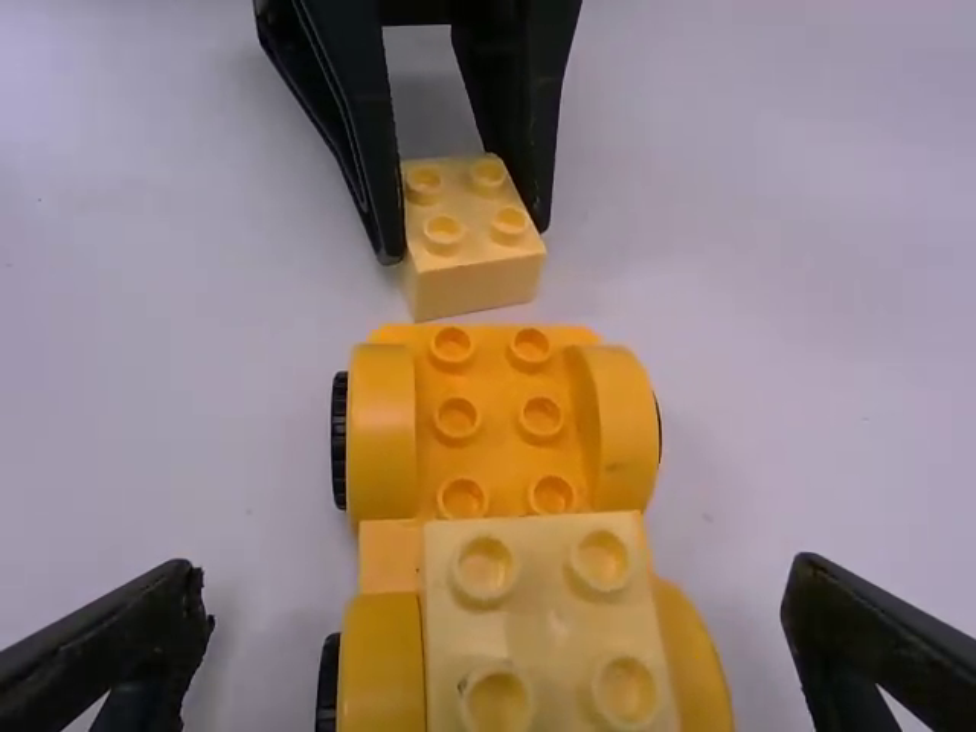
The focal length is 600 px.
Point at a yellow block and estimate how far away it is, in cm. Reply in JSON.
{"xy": [476, 250], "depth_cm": 13.9}
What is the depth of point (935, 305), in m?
0.18
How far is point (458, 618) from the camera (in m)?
0.08
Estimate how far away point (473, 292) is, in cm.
14.6
